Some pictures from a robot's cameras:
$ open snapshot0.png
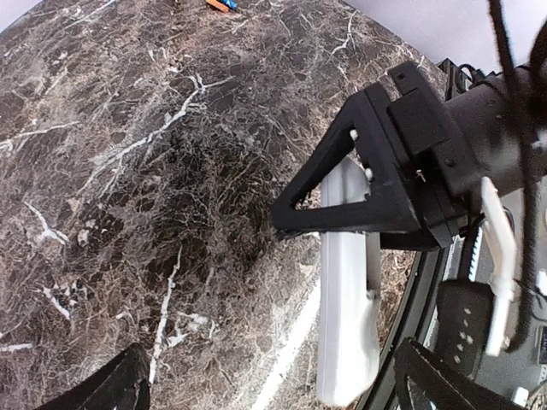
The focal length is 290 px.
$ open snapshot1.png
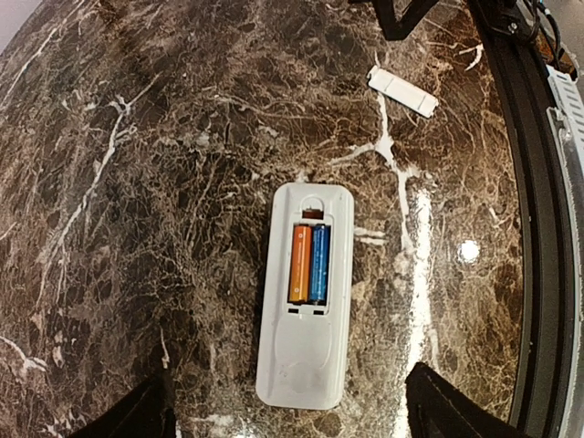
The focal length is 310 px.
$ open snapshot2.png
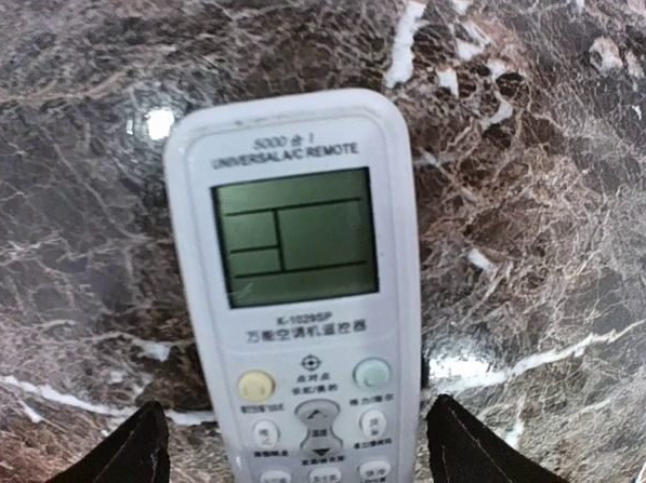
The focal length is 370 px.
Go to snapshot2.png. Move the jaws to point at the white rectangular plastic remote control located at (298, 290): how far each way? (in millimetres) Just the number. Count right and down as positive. -1, -46
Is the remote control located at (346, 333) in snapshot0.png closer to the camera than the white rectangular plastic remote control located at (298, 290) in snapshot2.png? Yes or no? No
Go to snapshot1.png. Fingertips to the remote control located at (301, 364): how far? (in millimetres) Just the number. 64
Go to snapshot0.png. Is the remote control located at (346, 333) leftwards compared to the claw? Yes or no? No
